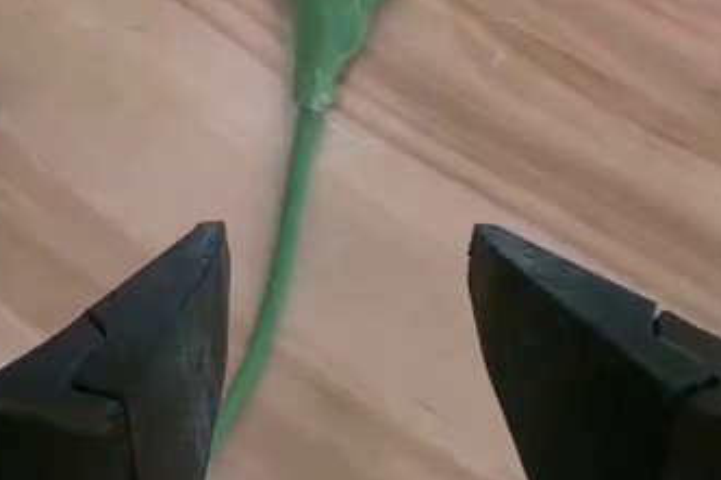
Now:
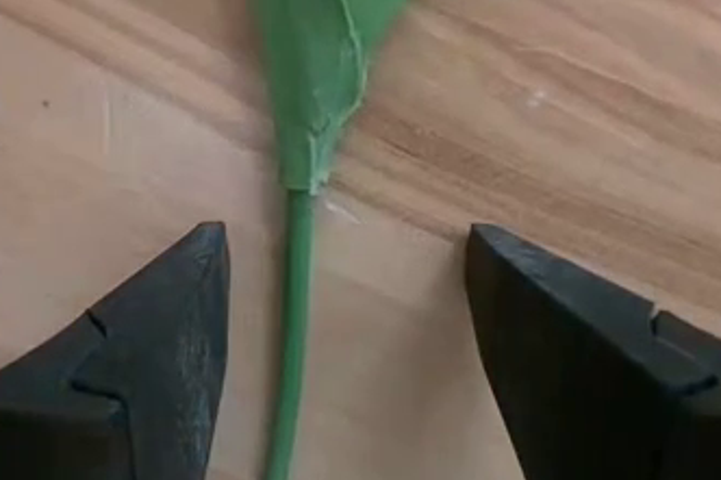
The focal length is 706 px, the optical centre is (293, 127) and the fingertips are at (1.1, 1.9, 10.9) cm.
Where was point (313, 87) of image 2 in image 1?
[323, 32]
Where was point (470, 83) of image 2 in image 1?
[448, 42]
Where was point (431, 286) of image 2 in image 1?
[408, 195]
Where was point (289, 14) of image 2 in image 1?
out of view
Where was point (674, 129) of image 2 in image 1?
[604, 94]
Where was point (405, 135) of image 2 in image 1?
[395, 77]
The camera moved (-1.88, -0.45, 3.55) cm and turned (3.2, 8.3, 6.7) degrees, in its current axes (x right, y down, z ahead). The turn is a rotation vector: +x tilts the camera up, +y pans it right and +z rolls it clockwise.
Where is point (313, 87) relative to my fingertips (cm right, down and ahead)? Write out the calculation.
Same point in image 1: (323, 32)
Lens distortion: small
Corrected for the turn = (323, 32) rotated by (-3.2, -8.3, -6.7) degrees = (212, 75)
Parallax in x = 212 − 313 = -101 px
Pixels from centre = 212 − 293 = -81 px
Depth = (focal length × move right − pixels from centre × move ahead) / parallax = (706 × (-1.88) − (-81) × 3.55) / (-101) = (-1327.28 − (-287.55)) / (-101) = -1039.73 / (-101) = 10.3 cm
Right of the camera = (x − centre x) × depth / focal length = (313 − 293) × 10.3 / 706 = 0.3 cm
Down from the camera = (y − centre y) × depth / focal length = (87 − 127) × 10.3 / 706 = -0.6 cm
Offset = (right, down, depth) − fingertips = (0.3, -0.6, 10.3) − (1.1, 1.9, 10.9) = (-0.8, -2.5, -0.6) cm
Between the fingers? no
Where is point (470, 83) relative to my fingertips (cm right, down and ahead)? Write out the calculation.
Same point in image 1: (448, 42)
Lens distortion: small
Corrected for the turn = (448, 42) rotated by (-3.2, -8.3, -6.7) degrees = (335, 72)
Parallax in x = 335 − 470 = -135 px
Pixels from centre = 335 − 293 = 42 px
Depth = (focal length × move right − pixels from centre × move ahead) / parallax = (706 × (-1.88) − 42 × 3.55) / (-135) = (-1327.28 − 149.1) / (-135) = -1476.38 / (-135) = 10.9 cm
Right of the camera = (x − centre x) × depth / focal length = (470 − 293) × 10.9 / 706 = 2.7 cm
Down from the camera = (y − centre y) × depth / focal length = (83 − 127) × 10.9 / 706 = -0.7 cm
Offset = (right, down, depth) − fingertips = (2.7, -0.7, 10.9) − (1.1, 1.9, 10.9) = (1.6, -2.6, 0.0) cm
Between the fingers? no
